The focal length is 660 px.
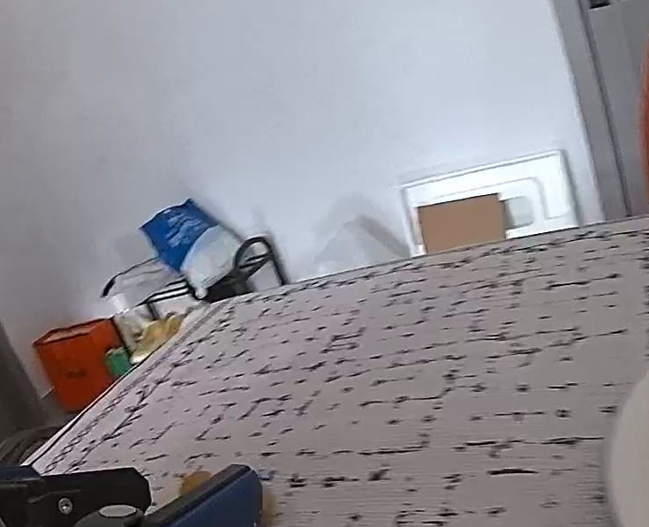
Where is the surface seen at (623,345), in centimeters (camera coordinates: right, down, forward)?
(15.3, 4.2, 31.3)

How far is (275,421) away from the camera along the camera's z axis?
1.252ft

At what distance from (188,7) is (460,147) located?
95.8 cm

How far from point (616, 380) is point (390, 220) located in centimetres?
163.8

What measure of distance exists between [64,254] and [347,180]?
4.256 feet

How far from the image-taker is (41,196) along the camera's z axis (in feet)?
8.100

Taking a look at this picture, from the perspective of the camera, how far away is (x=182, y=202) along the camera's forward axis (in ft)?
7.251

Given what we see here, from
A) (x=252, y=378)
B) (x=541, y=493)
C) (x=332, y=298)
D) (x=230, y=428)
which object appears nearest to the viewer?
(x=541, y=493)

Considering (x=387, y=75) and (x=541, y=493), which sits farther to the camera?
(x=387, y=75)

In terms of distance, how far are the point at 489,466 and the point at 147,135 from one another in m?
2.082

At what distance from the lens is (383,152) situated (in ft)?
6.081

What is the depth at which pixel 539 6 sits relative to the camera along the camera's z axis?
1.522 m

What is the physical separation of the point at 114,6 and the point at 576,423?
2160 millimetres

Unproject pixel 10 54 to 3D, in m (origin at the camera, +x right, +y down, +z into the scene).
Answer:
(-1.259, -0.812, 2.277)

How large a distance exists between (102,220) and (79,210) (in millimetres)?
122

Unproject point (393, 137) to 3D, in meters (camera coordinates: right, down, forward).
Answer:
(0.185, -0.354, 1.822)

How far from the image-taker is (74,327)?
8.440 feet

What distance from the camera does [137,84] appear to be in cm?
210.7

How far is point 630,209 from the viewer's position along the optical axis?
1604 millimetres

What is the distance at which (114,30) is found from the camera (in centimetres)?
206.1

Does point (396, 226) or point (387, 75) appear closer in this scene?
point (387, 75)

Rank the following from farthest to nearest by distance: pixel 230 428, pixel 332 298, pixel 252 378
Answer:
pixel 332 298
pixel 252 378
pixel 230 428

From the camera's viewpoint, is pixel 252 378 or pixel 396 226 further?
pixel 396 226
